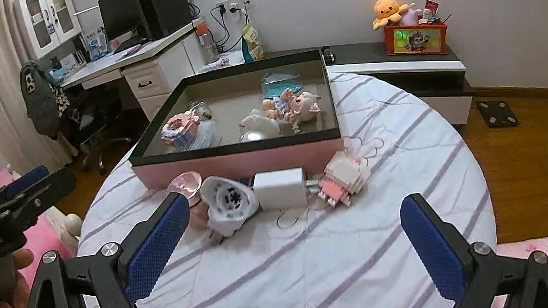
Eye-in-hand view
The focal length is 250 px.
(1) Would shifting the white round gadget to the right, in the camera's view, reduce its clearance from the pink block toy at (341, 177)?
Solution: yes
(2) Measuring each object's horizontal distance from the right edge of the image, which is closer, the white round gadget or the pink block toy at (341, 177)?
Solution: the pink block toy
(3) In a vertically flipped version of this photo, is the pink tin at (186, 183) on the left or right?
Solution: left
